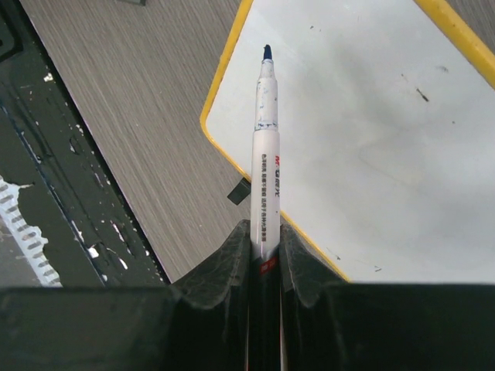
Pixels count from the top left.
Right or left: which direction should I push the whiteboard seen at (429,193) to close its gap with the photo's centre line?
left
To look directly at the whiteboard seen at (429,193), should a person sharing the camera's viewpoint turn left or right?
right
